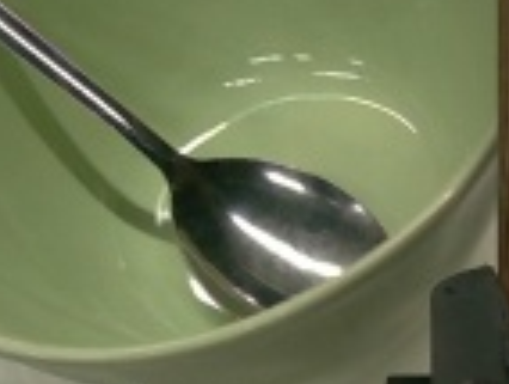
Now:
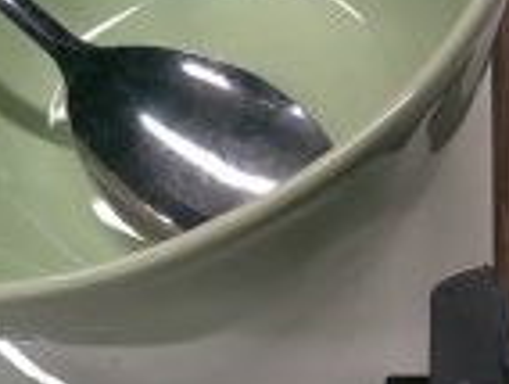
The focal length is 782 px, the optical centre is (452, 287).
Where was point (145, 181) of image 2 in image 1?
[233, 267]
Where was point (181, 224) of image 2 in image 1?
[262, 302]
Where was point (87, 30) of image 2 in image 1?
[185, 144]
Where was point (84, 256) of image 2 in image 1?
[182, 329]
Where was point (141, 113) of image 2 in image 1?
[230, 212]
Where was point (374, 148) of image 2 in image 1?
[421, 238]
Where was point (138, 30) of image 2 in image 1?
[227, 144]
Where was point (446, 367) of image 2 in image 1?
on the gripper
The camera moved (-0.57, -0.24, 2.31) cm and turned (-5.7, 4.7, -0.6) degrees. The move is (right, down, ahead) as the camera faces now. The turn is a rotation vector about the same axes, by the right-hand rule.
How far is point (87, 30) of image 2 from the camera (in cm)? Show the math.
Match in image 1: (185, 144)
Lens distortion: small
Without the rotation = (185, 144) rotated by (5.7, -4.7, 0.6) degrees = (106, 52)
Parallax in y = 52 - 30 = 22 px
Pixels from centre = 52 - 287 = -235 px
Depth = (focal length * move down - pixels from centre * move ahead) / parallax = (782 * (-0.24) - (-235) * 2.31) / 22 = (-187.68 - (-542.85)) / 22 = 355.17 / 22 = 16.1 cm
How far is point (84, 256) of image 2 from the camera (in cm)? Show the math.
Match in image 1: (182, 329)
Lens distortion: small
Without the rotation = (182, 329) rotated by (5.7, -4.7, 0.6) degrees = (108, 248)
Parallax in x = 108 - 84 = 24 px
Pixels from centre = 108 - 452 = -344 px
Depth = (focal length * move right - pixels from centre * move ahead) / parallax = (782 * (-0.57) - (-344) * 2.31) / 24 = (-445.74 - (-794.64)) / 24 = 348.9 / 24 = 14.5 cm
